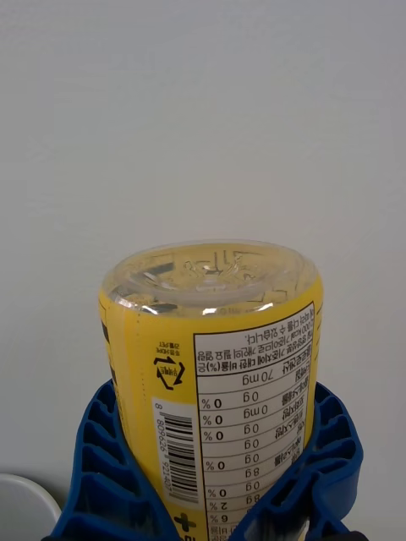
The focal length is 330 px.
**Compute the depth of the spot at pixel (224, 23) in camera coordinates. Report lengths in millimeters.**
That's 158mm.

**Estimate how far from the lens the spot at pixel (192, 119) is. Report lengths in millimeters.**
175mm, roughly.

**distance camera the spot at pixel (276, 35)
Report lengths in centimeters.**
15.8cm.

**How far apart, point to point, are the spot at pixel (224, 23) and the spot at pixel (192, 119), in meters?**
0.045m

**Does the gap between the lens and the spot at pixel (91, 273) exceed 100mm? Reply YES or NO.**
YES.

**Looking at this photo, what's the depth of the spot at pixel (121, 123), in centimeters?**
Estimated at 17.9cm.

